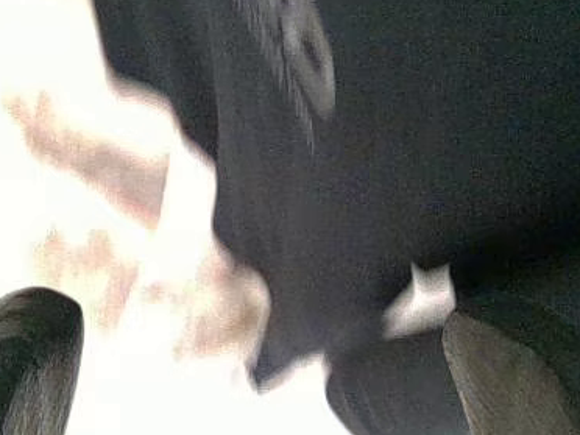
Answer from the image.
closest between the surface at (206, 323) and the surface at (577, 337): the surface at (577, 337)
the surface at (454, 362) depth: 3.9 in
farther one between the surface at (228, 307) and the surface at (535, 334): the surface at (228, 307)
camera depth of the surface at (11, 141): 29.8 in
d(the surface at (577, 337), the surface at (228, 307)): 25.1 in
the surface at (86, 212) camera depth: 28.7 in
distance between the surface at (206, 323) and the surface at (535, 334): 25.0 in
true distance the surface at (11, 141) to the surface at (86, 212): 5.4 in
